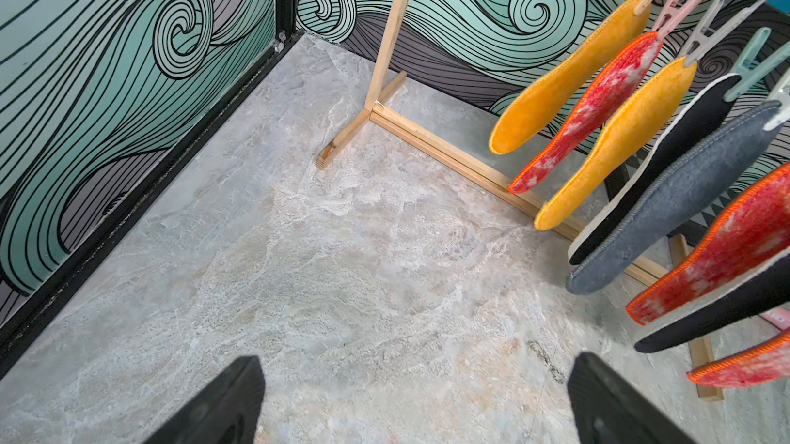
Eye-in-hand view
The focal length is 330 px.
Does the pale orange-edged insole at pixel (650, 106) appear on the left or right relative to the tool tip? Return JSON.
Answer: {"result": "right"}
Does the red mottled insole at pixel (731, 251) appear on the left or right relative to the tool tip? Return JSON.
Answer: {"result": "right"}
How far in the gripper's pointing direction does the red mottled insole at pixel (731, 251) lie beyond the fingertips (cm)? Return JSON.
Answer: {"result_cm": 18.5}
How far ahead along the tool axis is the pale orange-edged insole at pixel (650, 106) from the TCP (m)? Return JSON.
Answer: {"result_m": 0.277}
